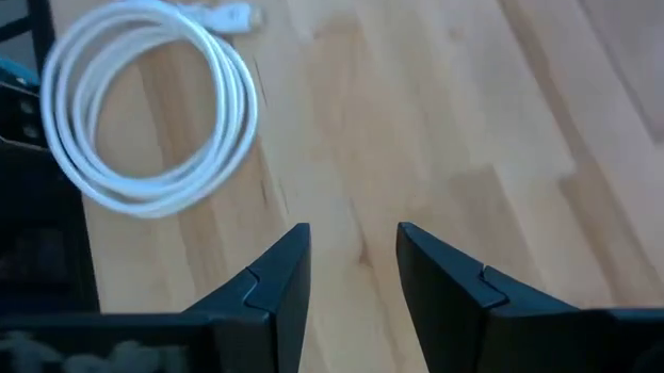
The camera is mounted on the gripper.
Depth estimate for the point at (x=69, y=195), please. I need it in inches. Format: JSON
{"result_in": 9.7}

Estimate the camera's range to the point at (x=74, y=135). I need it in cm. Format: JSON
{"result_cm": 23.8}

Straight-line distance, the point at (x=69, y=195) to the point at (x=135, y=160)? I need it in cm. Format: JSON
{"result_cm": 5.4}

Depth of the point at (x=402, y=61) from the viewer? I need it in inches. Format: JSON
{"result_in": 8.9}

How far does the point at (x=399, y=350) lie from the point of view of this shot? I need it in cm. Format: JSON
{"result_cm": 20.1}

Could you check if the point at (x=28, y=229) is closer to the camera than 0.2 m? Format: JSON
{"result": false}

